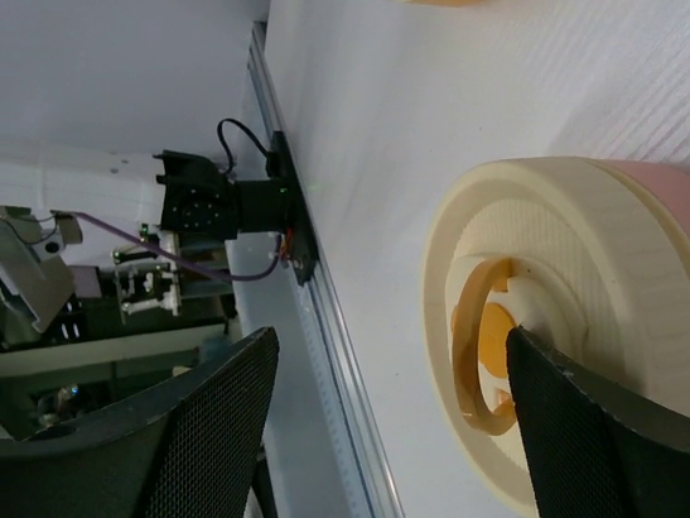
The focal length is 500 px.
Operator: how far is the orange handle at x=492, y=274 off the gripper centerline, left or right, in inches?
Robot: It's 1.2 inches right.
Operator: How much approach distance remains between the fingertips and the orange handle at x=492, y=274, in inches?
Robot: Something like 0.5 inches.
